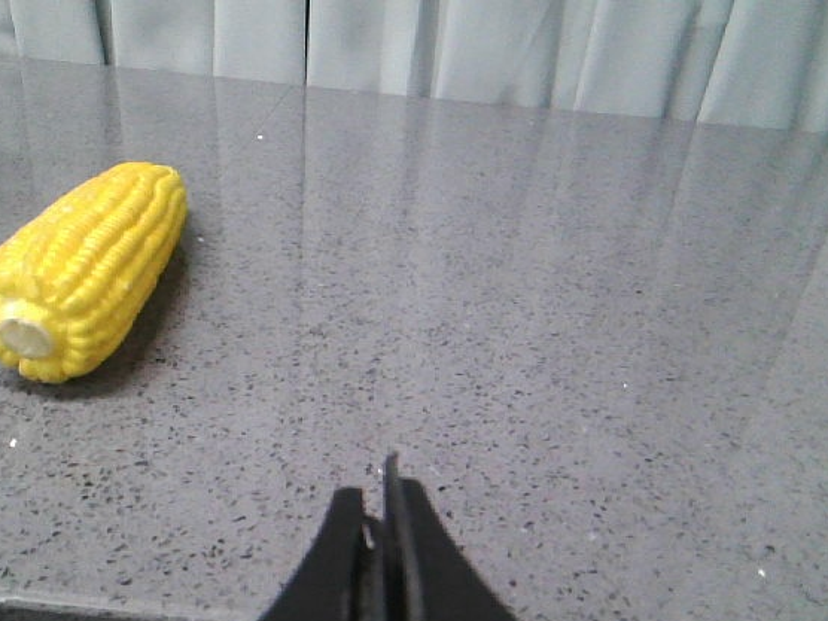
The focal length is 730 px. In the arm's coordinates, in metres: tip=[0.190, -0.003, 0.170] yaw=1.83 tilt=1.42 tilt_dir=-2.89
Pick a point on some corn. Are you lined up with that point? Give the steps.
Corn: at (58, 297)
Going straight down, the gripper lands: below the image
Error right in the image ≈ -0.101 m
Error up in the image ≈ 0.125 m
Image right, in the arm's axes = (cos(yaw), sin(yaw)) = (cos(1.83), sin(1.83)) = (-0.256, 0.967)
Image up, in the arm's axes = (-sin(yaw), cos(yaw)) = (-0.967, -0.256)
Move = error right × image right + error up × image up = -0.101 × (-0.256, 0.967) + 0.125 × (-0.967, -0.256) = (-0.095, -0.130) m
Goal = tip + move = (0.190, -0.003) + (-0.095, -0.130) = (0.095, -0.133) m
Length of the move = √((-0.095)² + (-0.130)²) = 0.161 m
Lined up (within 0.02 m)? 0.161 ≥ 0.02, so no
